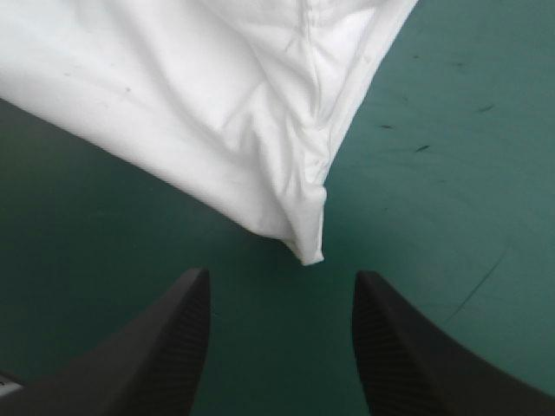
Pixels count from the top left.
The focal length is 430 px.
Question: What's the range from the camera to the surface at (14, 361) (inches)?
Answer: Somewhere near 8.2 in.

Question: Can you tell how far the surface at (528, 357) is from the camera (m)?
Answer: The surface at (528, 357) sits about 0.191 m away.

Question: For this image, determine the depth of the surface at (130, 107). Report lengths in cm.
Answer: I'd estimate 19.4 cm.

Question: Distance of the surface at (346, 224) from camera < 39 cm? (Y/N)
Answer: Y.

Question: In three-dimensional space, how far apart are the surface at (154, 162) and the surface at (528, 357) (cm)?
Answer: Estimated: 18.7 cm.

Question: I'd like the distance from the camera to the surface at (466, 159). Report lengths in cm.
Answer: About 19.2 cm from the camera.

